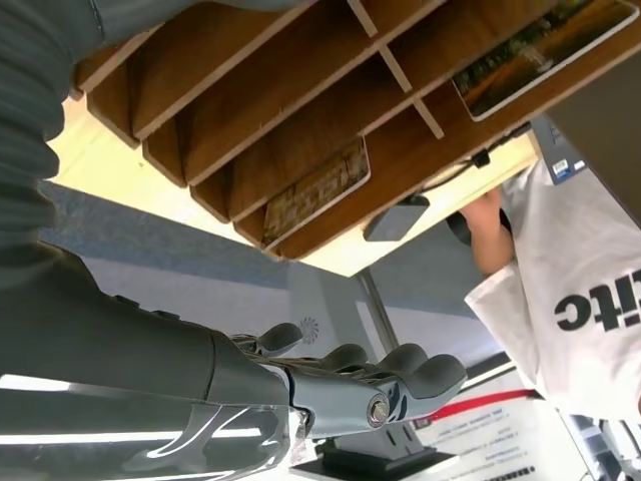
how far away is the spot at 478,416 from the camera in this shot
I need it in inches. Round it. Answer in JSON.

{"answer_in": 271}

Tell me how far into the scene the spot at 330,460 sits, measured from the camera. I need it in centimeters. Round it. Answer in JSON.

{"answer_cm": 132}

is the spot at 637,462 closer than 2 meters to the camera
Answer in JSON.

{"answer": true}

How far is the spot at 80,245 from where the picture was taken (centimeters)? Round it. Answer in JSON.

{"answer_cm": 159}

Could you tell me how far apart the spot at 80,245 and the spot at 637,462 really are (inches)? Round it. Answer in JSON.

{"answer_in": 81}

